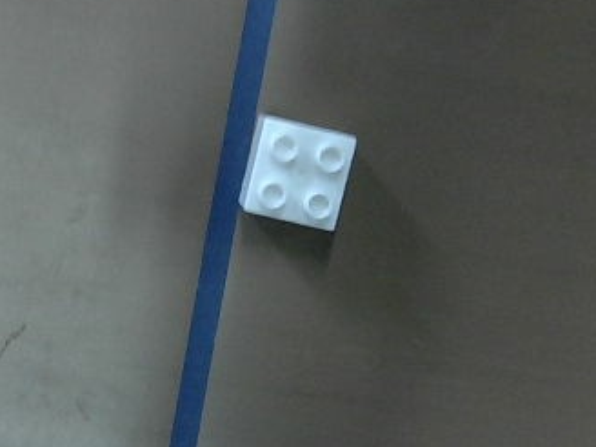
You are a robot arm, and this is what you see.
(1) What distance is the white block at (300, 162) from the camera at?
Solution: Looking through the camera, the white block at (300, 162) is about 27.0 cm away.
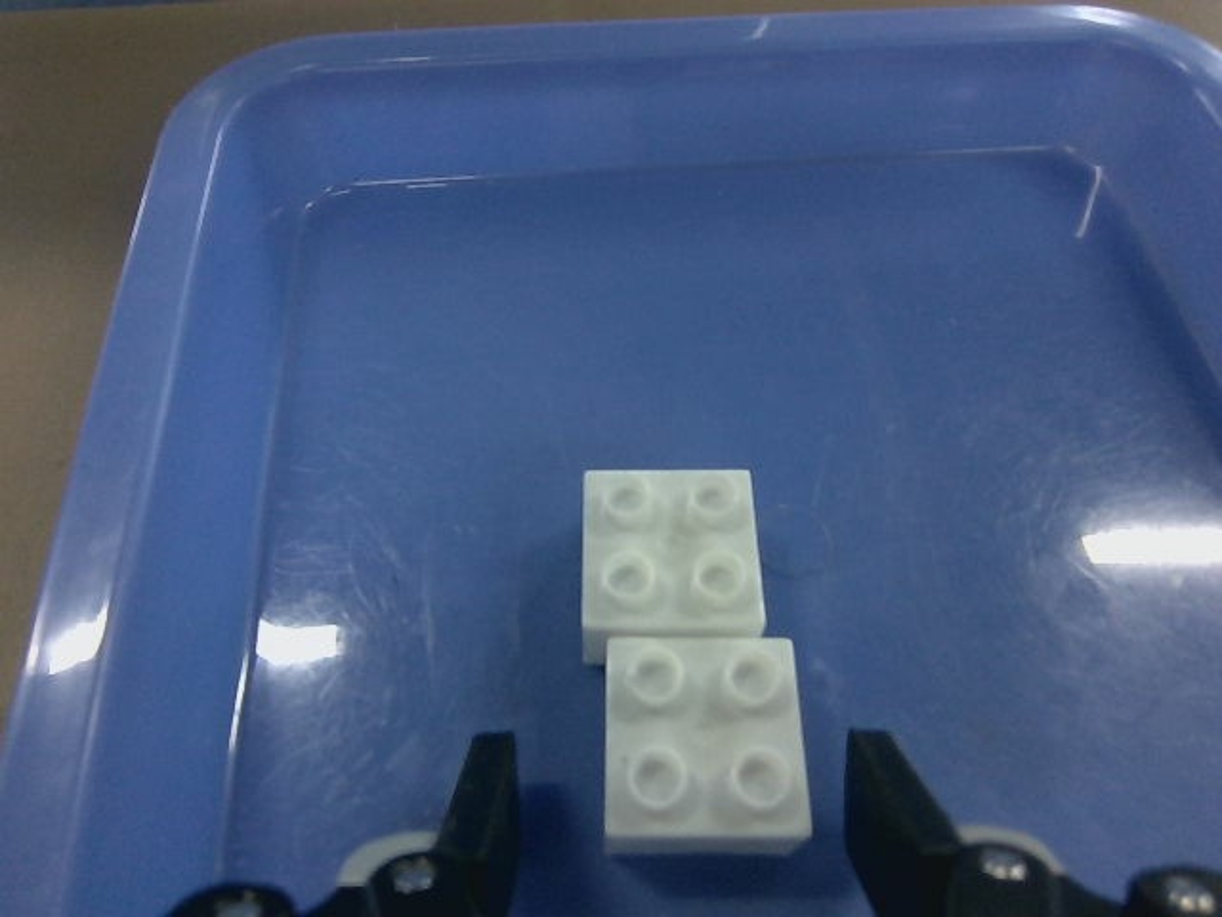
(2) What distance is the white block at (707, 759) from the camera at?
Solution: Looking through the camera, the white block at (707, 759) is about 14.2 cm away.
